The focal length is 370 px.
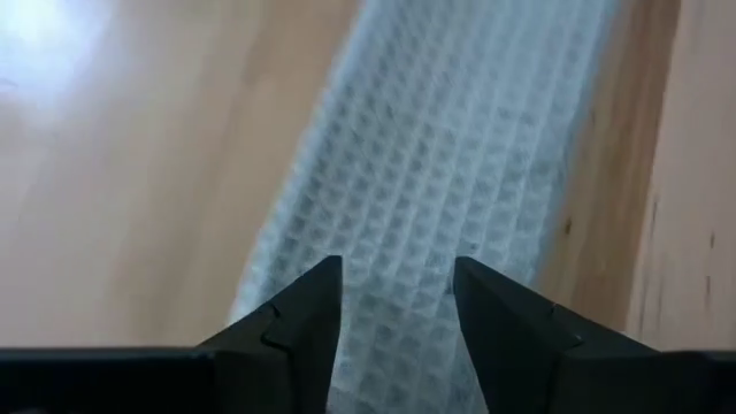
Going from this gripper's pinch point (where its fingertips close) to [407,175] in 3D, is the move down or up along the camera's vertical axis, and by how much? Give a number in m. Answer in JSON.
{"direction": "up", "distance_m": 0.032}

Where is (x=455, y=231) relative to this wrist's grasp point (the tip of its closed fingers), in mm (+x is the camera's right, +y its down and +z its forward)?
(20, -12, 24)

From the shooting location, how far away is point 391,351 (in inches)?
4.97

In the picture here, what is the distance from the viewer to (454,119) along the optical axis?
14.2 cm

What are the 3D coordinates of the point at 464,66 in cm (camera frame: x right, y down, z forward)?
(3.7, -5.7, 14.7)

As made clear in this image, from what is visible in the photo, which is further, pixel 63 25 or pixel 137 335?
pixel 63 25

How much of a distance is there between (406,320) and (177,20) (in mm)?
153

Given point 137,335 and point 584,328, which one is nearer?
point 584,328

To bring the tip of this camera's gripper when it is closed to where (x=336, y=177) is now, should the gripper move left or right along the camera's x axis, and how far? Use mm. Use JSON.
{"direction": "left", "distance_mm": 23}

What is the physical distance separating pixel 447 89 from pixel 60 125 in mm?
155

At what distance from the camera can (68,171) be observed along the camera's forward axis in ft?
0.471

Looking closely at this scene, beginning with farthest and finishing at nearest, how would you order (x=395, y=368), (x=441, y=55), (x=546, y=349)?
(x=441, y=55), (x=395, y=368), (x=546, y=349)

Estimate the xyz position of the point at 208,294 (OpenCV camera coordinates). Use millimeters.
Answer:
(-58, 30, 133)

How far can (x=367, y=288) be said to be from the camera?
0.130 metres

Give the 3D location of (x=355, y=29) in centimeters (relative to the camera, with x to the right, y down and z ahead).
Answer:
(-0.6, -7.4, 15.1)

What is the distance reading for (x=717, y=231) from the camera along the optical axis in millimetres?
132

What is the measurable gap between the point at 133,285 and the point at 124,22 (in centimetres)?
11.0

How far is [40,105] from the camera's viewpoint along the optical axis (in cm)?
14.9

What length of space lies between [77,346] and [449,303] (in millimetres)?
136

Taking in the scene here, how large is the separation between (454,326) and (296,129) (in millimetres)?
93

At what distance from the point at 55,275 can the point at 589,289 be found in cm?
19.3

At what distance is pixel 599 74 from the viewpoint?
14.5 cm

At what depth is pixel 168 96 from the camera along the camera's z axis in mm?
148

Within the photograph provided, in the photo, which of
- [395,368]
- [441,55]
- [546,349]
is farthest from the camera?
[441,55]

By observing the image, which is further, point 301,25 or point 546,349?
point 301,25

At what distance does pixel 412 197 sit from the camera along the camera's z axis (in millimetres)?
136

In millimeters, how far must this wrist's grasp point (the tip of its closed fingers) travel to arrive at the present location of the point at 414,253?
23
